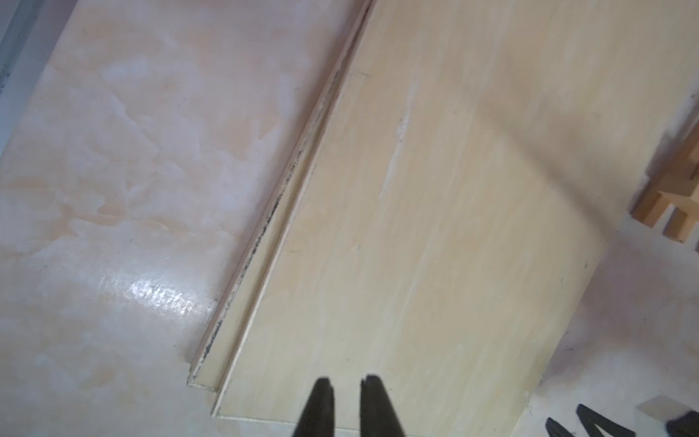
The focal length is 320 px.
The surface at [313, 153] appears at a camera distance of 21.2 centimetres.
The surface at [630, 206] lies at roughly 35.0 centimetres from the camera.
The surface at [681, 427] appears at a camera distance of 22.7 centimetres.
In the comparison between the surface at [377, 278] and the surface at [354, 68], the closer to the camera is the surface at [354, 68].
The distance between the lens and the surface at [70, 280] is 19.2 centimetres.
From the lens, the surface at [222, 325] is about 21.9 centimetres away.
